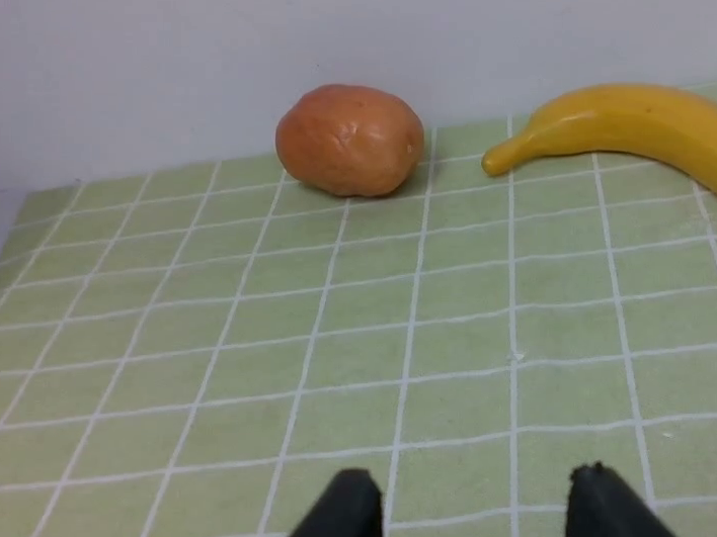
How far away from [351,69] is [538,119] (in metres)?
0.114

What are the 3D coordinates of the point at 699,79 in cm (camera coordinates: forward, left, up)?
(49.9, -18.9, 10.6)

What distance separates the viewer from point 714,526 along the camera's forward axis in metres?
0.258

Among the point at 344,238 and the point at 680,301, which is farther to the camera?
the point at 344,238

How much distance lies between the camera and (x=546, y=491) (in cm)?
28.4

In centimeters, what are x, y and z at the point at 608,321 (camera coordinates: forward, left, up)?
(34.6, -9.6, -2.0)

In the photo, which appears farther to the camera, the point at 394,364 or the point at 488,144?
the point at 488,144

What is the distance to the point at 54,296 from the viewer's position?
1.531 feet

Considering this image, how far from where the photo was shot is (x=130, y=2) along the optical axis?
0.508m

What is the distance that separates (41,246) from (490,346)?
0.278 m

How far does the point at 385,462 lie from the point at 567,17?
28.6 cm

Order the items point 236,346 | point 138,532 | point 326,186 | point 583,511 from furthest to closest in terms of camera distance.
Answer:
1. point 326,186
2. point 236,346
3. point 138,532
4. point 583,511

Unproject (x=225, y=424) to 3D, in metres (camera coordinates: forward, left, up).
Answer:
(0.353, 0.050, -0.060)

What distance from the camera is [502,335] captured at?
35.6 centimetres

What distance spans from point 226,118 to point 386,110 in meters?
0.121

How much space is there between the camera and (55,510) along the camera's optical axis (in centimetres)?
33.6

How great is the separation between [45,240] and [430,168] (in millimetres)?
214

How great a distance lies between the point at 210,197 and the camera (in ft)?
1.701

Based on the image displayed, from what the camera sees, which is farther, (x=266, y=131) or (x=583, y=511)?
(x=266, y=131)

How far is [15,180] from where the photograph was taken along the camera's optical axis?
579mm

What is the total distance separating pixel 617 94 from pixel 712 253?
11.8 cm

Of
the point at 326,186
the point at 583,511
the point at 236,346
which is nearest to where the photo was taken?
the point at 583,511

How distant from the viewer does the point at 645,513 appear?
9.7cm
